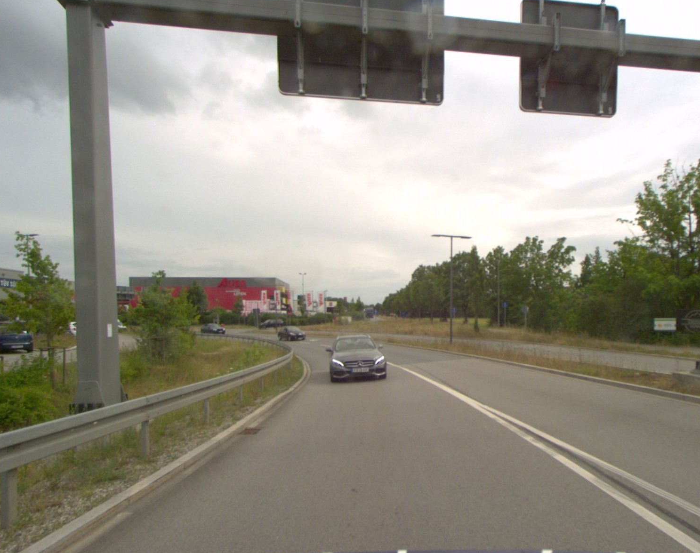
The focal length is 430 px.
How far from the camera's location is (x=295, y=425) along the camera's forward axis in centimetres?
789

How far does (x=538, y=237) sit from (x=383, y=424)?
34.5 meters

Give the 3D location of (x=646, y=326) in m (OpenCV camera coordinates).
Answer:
(16.51, 2.72, 21.75)

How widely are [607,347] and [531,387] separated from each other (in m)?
12.7

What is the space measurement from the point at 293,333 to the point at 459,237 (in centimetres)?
2511

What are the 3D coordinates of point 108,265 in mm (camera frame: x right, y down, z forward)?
(-3861, -109, 7673)

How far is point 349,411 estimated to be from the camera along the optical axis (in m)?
9.01

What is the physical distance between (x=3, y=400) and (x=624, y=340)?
93.5 ft

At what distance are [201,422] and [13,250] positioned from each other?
1436 cm

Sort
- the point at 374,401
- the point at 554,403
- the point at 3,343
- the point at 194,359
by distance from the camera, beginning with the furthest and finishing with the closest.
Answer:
the point at 194,359 > the point at 3,343 > the point at 374,401 > the point at 554,403

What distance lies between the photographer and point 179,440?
7.15 metres

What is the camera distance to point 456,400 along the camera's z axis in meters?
9.48

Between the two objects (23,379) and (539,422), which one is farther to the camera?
(23,379)

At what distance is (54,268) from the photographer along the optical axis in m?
18.6

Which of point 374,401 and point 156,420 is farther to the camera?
point 374,401

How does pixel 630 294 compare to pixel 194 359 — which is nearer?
pixel 630 294

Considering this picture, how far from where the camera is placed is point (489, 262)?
164ft

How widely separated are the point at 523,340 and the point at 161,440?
25.8m

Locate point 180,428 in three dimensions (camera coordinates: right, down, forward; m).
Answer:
(-3.06, 2.83, 8.05)

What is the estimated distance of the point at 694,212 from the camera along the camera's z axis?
21.2 metres

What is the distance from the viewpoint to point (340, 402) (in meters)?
10.2

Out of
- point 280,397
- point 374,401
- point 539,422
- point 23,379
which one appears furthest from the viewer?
point 23,379

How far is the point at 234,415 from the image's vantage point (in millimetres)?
8832
